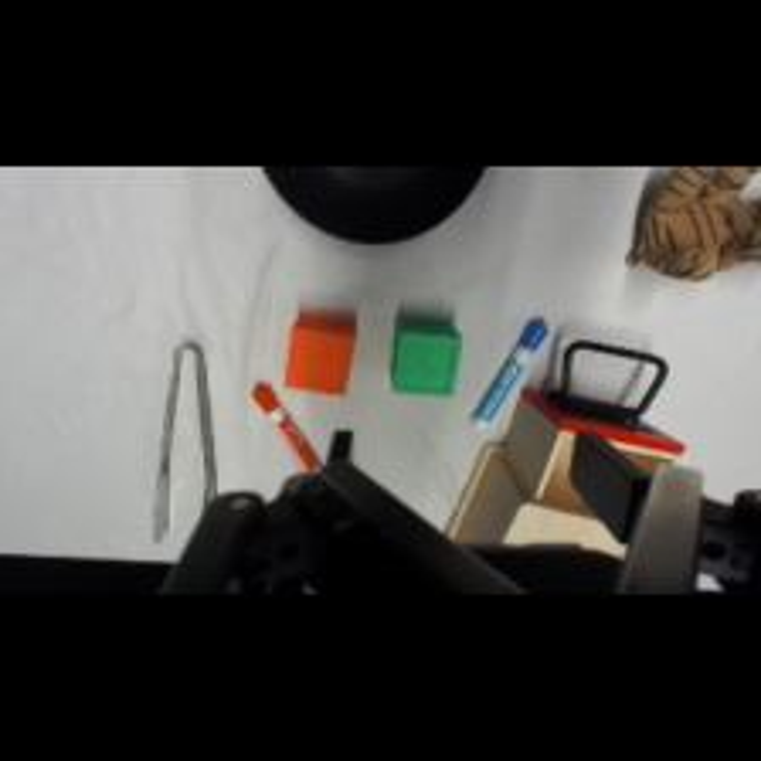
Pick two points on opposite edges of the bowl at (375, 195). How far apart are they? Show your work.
Actual span ~ 12.9 cm
Edge pixels: (291, 206), (464, 202)
Apparent span = sqrt((464 - 291)**2 + (206 - 202)**2) = 173 px
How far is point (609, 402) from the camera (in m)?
0.44
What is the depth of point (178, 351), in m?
0.39
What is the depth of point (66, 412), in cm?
42.3
